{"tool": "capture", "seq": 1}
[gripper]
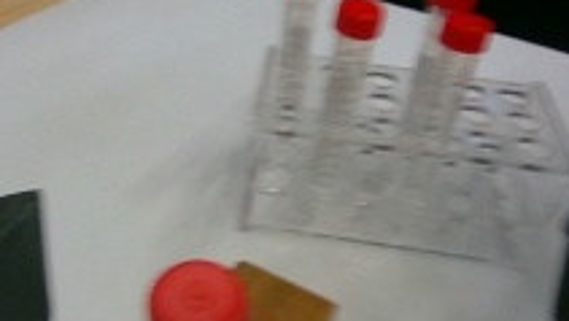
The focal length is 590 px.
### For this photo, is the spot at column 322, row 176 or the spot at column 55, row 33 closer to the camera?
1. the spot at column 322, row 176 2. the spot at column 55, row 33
1.

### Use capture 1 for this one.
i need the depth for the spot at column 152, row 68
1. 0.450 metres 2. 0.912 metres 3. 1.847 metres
1.

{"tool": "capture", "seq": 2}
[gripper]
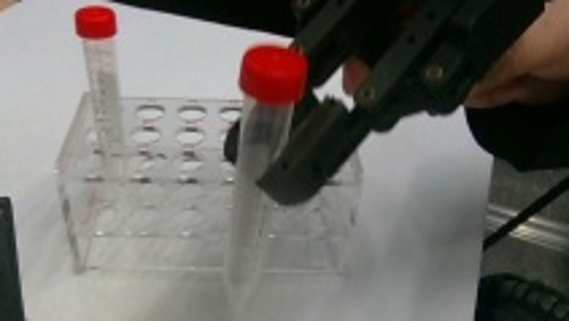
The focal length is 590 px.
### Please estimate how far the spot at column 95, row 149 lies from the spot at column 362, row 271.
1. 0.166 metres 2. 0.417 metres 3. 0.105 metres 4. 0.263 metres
1.

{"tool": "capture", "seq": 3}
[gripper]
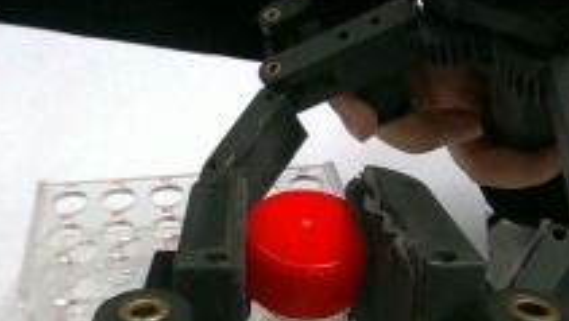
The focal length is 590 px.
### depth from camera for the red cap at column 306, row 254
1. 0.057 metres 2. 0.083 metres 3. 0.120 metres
2.

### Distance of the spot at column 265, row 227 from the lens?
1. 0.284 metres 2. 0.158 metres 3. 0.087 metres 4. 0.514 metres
3.

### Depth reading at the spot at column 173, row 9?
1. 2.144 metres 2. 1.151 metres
2.

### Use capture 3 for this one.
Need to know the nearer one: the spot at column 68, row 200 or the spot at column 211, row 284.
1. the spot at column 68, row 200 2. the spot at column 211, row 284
2.

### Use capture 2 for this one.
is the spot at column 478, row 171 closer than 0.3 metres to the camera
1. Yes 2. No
2.

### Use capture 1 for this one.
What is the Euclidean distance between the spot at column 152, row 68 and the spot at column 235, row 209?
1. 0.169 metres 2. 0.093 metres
1.

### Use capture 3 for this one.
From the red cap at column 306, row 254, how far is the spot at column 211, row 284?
0.016 metres

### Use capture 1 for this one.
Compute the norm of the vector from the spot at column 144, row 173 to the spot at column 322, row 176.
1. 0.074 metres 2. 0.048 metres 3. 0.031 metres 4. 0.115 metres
4.

